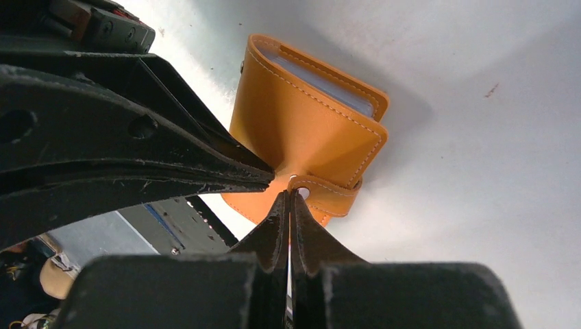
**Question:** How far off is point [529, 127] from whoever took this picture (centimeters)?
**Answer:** 12

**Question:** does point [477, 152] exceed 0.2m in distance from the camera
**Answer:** no

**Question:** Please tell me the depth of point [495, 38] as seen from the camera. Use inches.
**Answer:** 4

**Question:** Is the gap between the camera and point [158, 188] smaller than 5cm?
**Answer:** no

